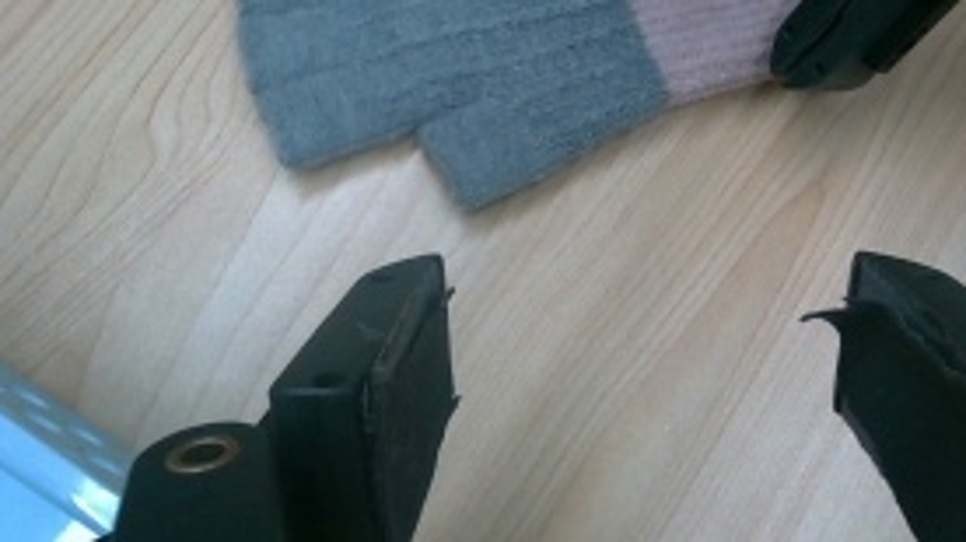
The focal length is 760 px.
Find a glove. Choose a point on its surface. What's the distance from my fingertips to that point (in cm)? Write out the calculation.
Where the fingertips would meet: at (663, 339), depth ≈ 11.2 cm
Glove: at (498, 29), depth ≈ 20.9 cm
Ahead = object depth − fingertip depth = 20.9 − 11.2 = 9.7 cm
Right of the fingertips ≈ -3.6 cm
Down from the fingertips ≈ -8.3 cm
Total distance = √(ahead² + right² + down²) = √(9.7² + (-3.6)² + (-8.3)²) = 13.3 cm
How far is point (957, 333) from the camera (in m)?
0.082
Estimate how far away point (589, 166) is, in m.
0.211
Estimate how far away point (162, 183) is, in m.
0.199
